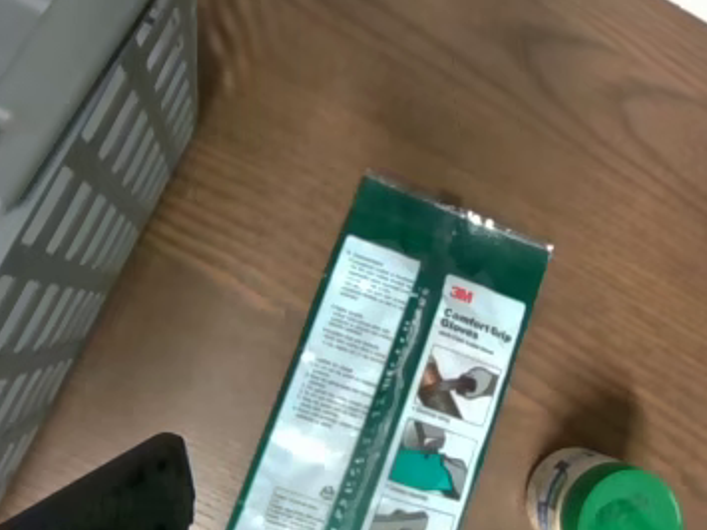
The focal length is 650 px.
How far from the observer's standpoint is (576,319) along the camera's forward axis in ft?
1.45

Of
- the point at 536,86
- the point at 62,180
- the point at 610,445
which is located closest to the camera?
the point at 62,180

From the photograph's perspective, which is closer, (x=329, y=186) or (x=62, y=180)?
(x=62, y=180)

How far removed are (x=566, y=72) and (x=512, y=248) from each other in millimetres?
144

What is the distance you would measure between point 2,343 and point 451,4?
364mm

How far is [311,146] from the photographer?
440 mm

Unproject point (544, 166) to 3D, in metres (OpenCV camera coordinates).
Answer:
(0.139, -0.072, 0.454)

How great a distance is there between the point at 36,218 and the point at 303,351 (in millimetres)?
225

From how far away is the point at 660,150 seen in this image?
465mm

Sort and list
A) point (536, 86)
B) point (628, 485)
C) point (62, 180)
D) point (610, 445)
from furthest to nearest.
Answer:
1. point (536, 86)
2. point (610, 445)
3. point (628, 485)
4. point (62, 180)

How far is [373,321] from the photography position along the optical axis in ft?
1.37

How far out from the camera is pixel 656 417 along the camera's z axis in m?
0.44

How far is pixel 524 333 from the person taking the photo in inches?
17.18

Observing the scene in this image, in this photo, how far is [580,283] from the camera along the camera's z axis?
0.45 m

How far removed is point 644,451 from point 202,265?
1.067 ft

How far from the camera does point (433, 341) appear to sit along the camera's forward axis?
41.7 cm

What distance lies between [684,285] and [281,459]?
1.012ft

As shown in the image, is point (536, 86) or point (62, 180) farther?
point (536, 86)

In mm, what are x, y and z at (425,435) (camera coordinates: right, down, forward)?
(46, 107, 408)

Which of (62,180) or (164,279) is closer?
(62,180)

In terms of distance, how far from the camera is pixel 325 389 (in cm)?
41.1

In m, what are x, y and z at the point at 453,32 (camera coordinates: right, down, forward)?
(0.072, -0.169, 0.460)

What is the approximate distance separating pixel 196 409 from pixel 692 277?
357 mm
